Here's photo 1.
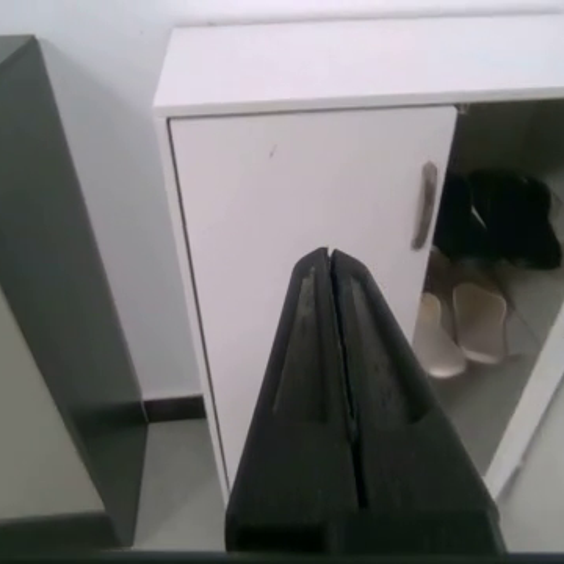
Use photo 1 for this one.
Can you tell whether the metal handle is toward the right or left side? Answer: right
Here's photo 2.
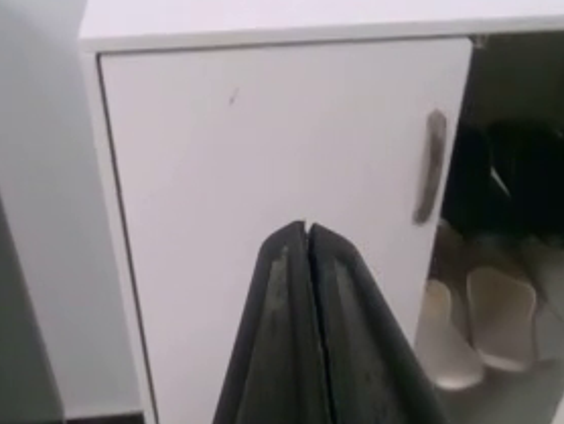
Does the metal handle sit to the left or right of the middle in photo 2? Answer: right
